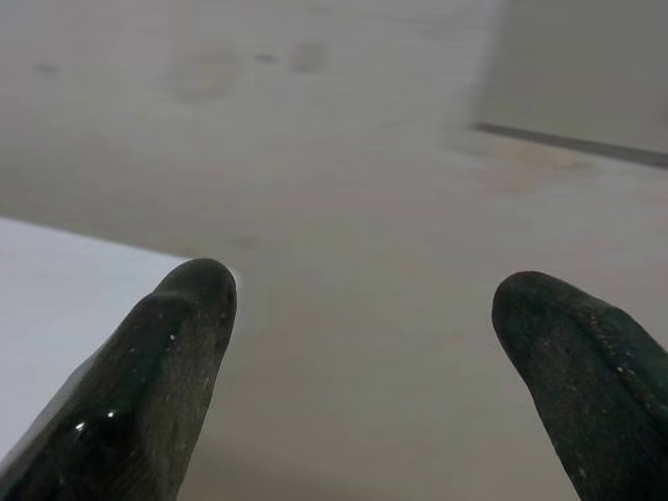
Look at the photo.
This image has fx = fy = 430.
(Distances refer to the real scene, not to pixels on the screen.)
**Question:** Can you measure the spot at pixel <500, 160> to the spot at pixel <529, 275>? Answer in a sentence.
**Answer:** A straight line from the spot at pixel <500, 160> to the spot at pixel <529, 275> would be 0.290 metres long.

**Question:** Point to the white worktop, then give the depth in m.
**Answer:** <72, 302>, 0.283 metres

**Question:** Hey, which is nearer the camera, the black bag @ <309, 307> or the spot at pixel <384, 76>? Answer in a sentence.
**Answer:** I can't find the black bag in this picture.

